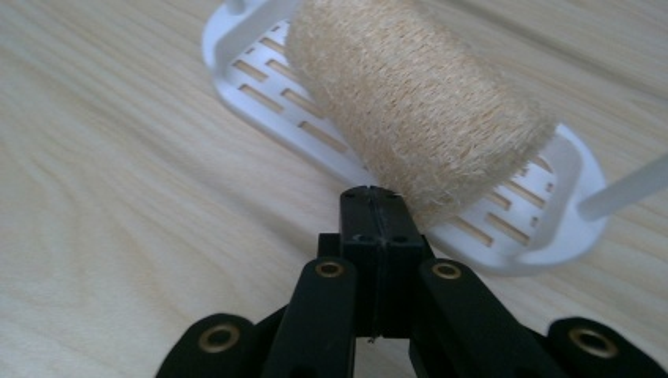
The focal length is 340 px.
Depth ordering question: the spot at pixel 437,140 in front of the white slotted tray at 270,87 relative to the camera? -> yes
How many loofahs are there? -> There is one loofah.
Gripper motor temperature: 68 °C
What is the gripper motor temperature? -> The gripper motor temperature is 68 °C.
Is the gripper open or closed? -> It is closed.
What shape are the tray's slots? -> Long, thin rectangles.
At what distance from the camera does the spot at pixel 615,248 appear in centimetres? Leave out the unit. -> 12.8
